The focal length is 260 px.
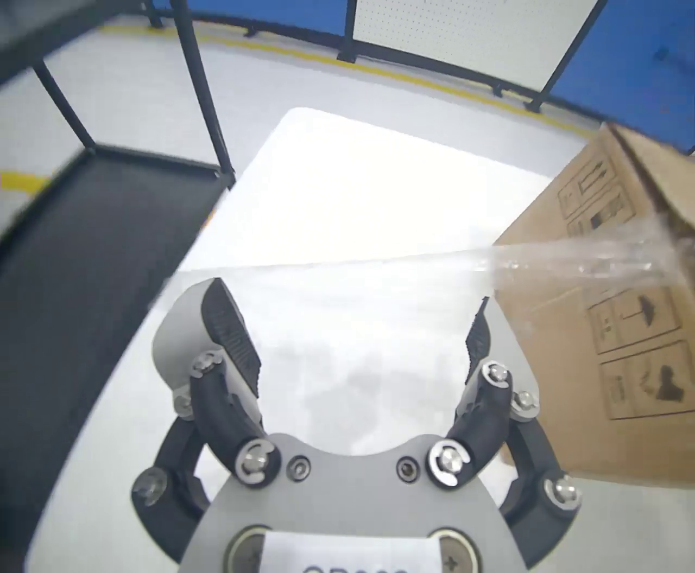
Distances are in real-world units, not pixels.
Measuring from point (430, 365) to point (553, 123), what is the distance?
2409 mm

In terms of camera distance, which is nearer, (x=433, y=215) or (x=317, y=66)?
(x=433, y=215)

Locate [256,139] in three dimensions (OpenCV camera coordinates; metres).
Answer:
(-0.499, -0.773, 1.323)

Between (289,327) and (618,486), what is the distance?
1.109 ft

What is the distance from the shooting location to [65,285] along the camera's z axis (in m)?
0.433

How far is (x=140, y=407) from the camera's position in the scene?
19.4 centimetres

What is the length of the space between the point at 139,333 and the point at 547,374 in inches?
13.33

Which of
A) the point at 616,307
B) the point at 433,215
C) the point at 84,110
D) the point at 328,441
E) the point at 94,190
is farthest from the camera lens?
the point at 84,110

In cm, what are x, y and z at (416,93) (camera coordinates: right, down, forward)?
(43.3, -131.9, 170.5)

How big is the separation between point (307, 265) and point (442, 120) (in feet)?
5.847

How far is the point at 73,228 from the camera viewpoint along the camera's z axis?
1.597 ft

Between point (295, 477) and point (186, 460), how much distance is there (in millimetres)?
40

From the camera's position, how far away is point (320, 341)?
0.239 metres

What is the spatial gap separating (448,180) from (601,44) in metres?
2.261

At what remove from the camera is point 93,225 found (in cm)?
49.6

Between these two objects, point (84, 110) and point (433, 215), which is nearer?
point (433, 215)

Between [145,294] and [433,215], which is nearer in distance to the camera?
[433,215]

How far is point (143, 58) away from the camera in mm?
1516

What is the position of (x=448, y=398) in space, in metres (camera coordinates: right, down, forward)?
(0.087, 0.099, 0.230)

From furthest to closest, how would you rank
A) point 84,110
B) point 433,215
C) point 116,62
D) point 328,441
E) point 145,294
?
point 116,62 > point 84,110 > point 145,294 > point 433,215 > point 328,441

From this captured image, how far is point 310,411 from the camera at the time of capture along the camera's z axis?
211 millimetres

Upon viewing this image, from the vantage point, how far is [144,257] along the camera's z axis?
0.478 meters

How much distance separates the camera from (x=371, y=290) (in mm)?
271
